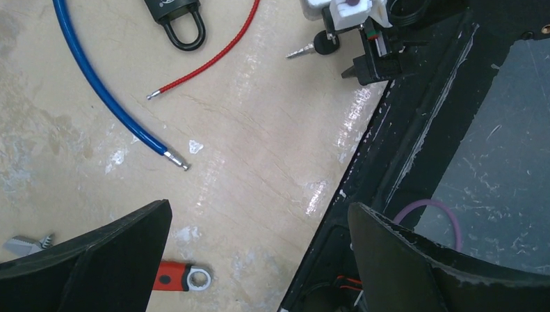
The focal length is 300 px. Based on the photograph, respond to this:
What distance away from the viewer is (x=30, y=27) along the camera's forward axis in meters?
0.329

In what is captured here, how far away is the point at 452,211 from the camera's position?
0.376 m

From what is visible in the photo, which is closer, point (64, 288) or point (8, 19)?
point (64, 288)

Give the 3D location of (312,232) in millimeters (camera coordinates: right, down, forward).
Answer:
(48, 97, 378)

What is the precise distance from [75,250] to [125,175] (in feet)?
0.979

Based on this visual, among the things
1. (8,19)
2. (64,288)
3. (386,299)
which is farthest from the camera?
(8,19)

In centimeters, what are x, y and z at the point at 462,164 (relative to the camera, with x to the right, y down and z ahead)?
(23.2, 1.0, 36.8)

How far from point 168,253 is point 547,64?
51.6 centimetres

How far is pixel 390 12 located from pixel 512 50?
24.2 centimetres

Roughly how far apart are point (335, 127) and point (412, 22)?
15.6 centimetres

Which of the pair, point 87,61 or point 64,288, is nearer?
point 64,288

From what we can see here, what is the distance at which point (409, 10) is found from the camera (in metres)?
0.222

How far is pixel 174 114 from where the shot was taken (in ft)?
1.148

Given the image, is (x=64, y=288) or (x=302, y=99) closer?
(x=64, y=288)

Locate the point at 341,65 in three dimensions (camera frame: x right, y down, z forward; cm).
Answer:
(7.8, -10.6, 35.4)

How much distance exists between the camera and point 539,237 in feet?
1.267

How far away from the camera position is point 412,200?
37.1 centimetres

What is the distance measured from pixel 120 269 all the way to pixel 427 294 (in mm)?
93

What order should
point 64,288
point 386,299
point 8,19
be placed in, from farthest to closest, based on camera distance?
point 8,19
point 386,299
point 64,288

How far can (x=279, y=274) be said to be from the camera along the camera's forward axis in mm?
382

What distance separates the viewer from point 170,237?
36.8 cm

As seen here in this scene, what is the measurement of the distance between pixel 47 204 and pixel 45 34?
19.6cm

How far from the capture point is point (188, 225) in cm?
36.7
